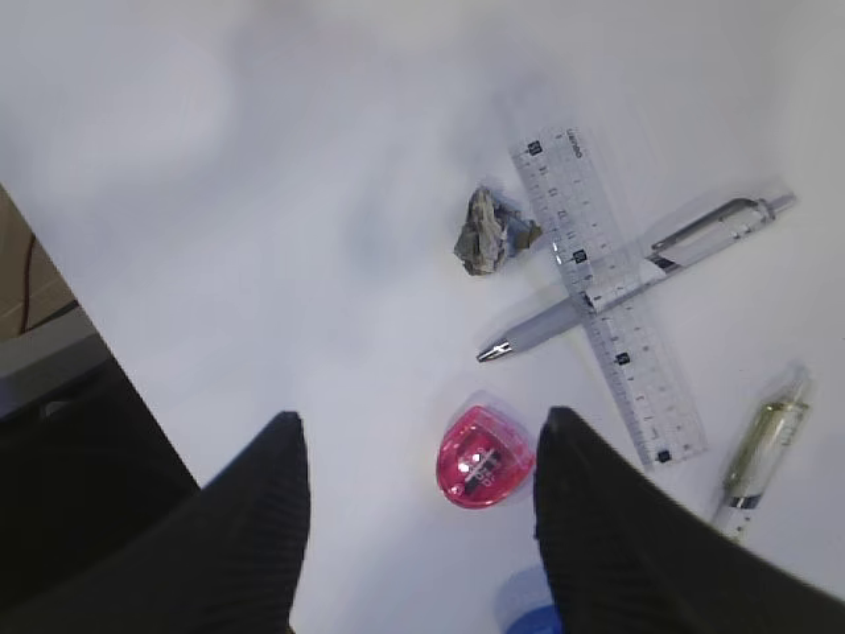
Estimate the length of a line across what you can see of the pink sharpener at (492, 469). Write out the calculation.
Real span ≈ 4.0 cm
Opposite edges: (446, 433), (518, 489)
Span in pixels = √((518 - 446)² + (489 - 433)²) = 91 px
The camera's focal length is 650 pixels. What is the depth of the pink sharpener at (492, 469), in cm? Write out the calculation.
Depth = focal length × real span / span in pixels = 650 × 4.0 / 91 = 28.6 cm
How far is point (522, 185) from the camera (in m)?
0.292
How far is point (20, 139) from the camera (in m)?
0.319
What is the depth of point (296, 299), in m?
0.308
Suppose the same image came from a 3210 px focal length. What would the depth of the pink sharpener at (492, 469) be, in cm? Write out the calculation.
Depth = focal length × real span / span in pixels = 3210 × 4.0 / 91 = 141.1 cm
